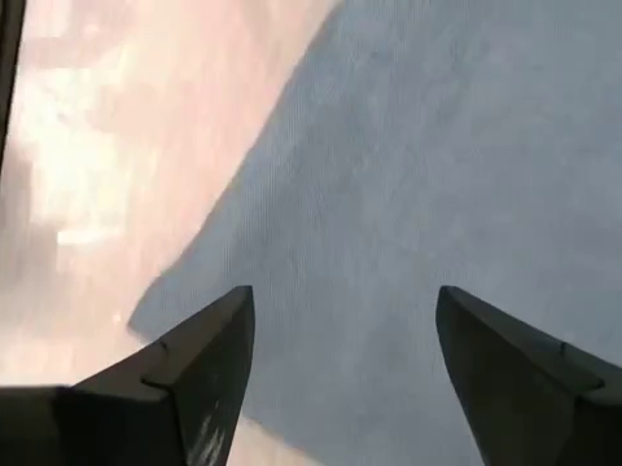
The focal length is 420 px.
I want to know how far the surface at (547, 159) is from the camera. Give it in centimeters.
17.9
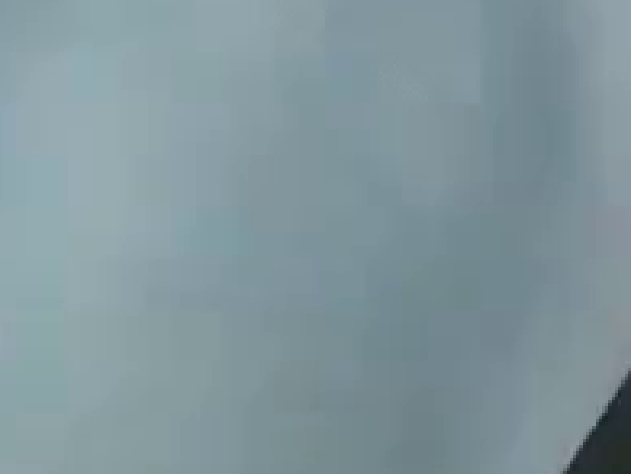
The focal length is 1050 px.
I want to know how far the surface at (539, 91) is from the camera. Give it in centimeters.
17.9
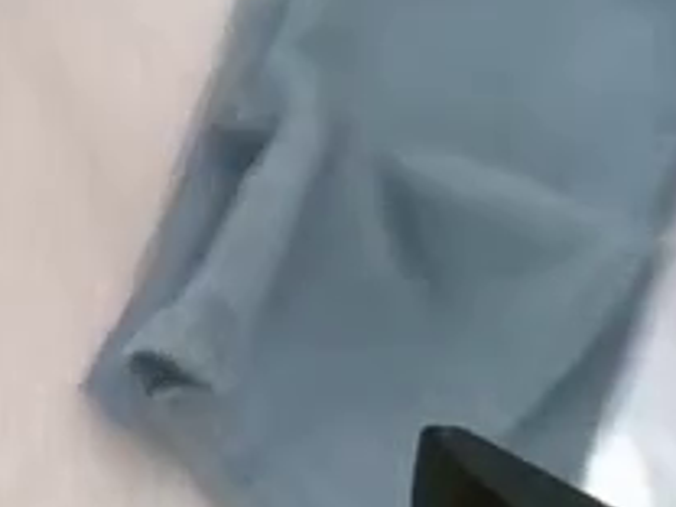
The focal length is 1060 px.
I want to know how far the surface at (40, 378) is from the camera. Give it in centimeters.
48.8
